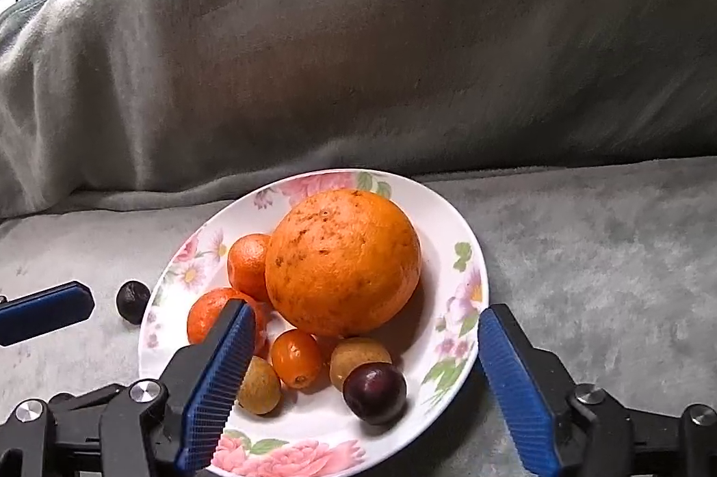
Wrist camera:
Query: Provide the 3D position vector of the plum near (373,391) in the camera's frame, axes x right, y down, z forward, in millimeters.
Result: 4, 68, 140
